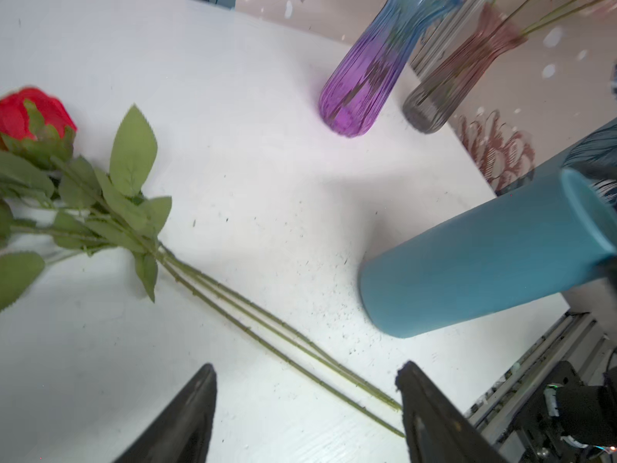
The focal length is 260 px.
Claim one: the teal cylinder vase at (525,246) sits left of the leaf at (135,142). Claim two: the teal cylinder vase at (525,246) sits right of the leaf at (135,142). Which claim is false, the second claim or the first claim?
[A] the first claim
[B] the second claim
-> A
If the robot grabbed the leaf at (135,142) when it meant to grab the teal cylinder vase at (525,246), did it err to the left or right?
[A] left
[B] right
-> A
